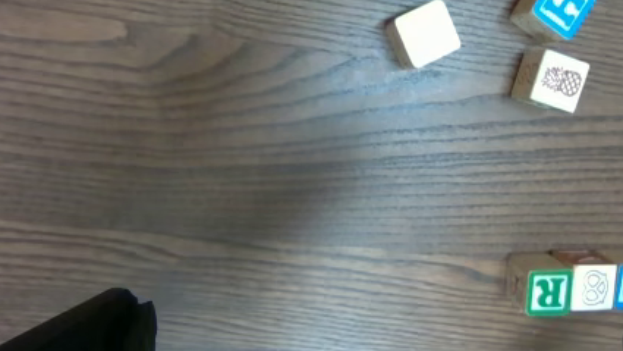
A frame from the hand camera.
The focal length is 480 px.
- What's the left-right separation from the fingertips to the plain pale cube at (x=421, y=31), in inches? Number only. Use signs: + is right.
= +1.1
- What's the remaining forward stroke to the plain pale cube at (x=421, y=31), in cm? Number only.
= 19.5
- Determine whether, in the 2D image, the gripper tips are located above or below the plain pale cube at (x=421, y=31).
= below
